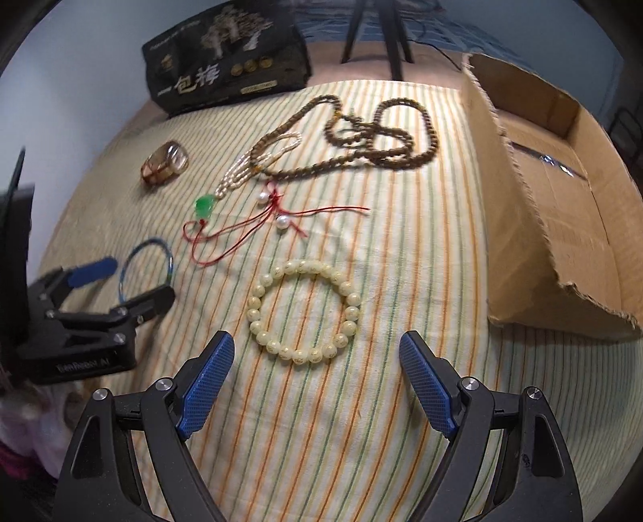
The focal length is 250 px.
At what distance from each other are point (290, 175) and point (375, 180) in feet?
0.199

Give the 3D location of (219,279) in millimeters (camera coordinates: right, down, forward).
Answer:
(-61, 8, 147)

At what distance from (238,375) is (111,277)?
0.167 m

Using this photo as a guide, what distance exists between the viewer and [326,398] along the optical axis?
4.28 inches

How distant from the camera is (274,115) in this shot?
0.222m

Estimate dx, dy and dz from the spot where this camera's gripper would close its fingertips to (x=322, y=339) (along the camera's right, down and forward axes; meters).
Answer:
(0.002, 0.001, -0.007)

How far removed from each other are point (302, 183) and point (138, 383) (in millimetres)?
187

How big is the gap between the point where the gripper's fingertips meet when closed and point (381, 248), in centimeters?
5.9

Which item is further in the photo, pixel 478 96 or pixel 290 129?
pixel 290 129

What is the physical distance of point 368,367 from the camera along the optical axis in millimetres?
112

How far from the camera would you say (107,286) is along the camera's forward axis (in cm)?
17.1

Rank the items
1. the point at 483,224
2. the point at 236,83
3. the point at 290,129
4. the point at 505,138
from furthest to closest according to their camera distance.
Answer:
the point at 236,83, the point at 290,129, the point at 483,224, the point at 505,138

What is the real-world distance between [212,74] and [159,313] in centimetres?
29.2

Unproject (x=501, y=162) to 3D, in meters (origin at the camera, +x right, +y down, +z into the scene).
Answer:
(0.091, -0.051, 0.088)

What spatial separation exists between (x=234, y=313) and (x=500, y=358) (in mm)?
152

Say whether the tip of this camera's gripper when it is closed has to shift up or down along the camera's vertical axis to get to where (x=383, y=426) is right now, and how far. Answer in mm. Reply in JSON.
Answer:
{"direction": "down", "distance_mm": 40}

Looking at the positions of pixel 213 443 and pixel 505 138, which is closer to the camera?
pixel 505 138

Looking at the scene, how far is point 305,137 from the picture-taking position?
0.634ft

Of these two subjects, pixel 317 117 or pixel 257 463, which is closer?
pixel 257 463

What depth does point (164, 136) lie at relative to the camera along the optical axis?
25.8 centimetres

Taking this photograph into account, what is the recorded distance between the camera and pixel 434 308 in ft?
0.387

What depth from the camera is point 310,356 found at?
11.6cm

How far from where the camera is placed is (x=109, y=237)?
19.6 cm

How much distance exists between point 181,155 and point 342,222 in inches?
7.32

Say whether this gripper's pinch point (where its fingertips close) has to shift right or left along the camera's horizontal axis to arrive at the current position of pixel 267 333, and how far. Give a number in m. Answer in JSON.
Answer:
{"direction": "left", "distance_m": 0.027}

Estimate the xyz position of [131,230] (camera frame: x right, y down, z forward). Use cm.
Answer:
(-18.0, -3.5, 19.0)

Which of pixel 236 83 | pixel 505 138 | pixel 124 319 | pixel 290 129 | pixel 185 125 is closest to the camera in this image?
pixel 505 138
